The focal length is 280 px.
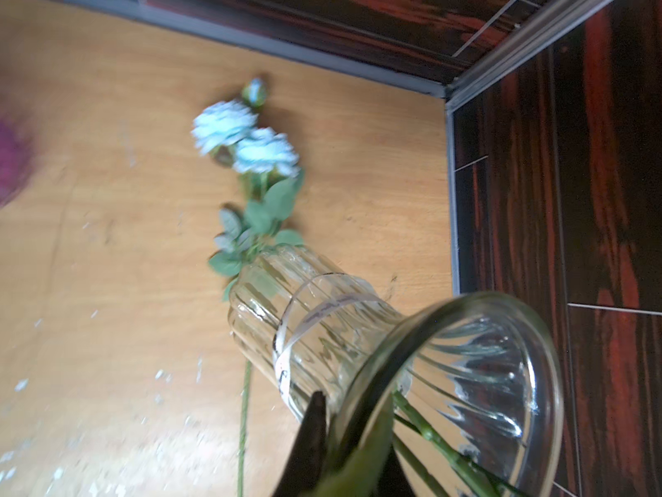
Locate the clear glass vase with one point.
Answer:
(318, 318)

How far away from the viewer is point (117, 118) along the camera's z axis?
322mm

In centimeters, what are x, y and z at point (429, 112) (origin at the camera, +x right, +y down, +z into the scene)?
(17.3, -22.0, 48.1)

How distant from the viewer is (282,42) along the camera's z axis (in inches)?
15.80

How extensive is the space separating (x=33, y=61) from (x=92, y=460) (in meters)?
0.399

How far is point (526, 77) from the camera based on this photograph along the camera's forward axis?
1.335 feet

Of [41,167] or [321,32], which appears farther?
[321,32]

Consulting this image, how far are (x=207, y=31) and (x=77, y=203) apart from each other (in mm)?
257

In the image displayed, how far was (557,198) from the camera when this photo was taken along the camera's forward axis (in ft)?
1.210

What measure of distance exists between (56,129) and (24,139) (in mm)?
29

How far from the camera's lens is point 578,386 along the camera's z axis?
0.347 metres

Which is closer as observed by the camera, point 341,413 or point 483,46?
point 341,413

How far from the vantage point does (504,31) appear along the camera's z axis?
0.397m

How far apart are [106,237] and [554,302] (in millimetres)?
563

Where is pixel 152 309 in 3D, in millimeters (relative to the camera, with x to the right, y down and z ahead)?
(-205, 66, 323)

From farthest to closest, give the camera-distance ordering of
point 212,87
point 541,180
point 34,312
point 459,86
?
point 459,86 → point 541,180 → point 212,87 → point 34,312

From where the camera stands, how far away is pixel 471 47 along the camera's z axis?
0.422 meters

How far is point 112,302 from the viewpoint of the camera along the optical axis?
0.310 metres
